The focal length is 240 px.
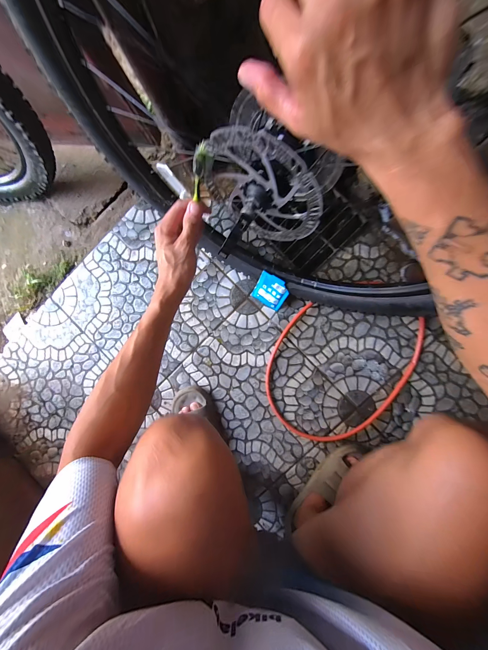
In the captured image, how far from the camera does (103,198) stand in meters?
0.725

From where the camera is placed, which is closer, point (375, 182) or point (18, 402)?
point (375, 182)

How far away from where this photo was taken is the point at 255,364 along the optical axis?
662 millimetres

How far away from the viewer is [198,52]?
16.41 inches

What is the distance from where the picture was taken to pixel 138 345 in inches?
13.77

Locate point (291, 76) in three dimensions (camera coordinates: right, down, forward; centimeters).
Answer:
(3.1, -16.3, 16.0)

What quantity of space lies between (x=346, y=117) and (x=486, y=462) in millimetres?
344

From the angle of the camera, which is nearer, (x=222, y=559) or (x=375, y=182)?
(x=375, y=182)

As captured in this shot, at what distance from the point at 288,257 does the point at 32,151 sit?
61.3 cm

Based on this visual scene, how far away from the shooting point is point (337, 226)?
0.614m

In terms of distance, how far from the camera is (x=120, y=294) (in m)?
0.695

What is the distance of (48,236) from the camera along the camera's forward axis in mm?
748

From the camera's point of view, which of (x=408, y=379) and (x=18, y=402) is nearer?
(x=408, y=379)

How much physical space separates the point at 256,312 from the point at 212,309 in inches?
4.76

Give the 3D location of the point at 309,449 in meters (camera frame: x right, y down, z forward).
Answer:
(0.174, 0.329, 0.646)

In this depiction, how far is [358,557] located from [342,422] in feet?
1.112

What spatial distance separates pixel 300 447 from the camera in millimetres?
648

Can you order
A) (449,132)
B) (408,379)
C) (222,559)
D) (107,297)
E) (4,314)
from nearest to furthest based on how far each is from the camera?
(449,132) < (222,559) < (408,379) < (107,297) < (4,314)

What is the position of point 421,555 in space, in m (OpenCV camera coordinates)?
(0.193, 0.251, 0.267)

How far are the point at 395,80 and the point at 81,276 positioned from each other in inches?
30.97

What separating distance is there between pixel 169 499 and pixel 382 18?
0.355 metres

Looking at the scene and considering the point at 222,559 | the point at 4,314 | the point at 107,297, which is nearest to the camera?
the point at 222,559

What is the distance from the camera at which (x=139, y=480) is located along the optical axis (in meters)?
0.227
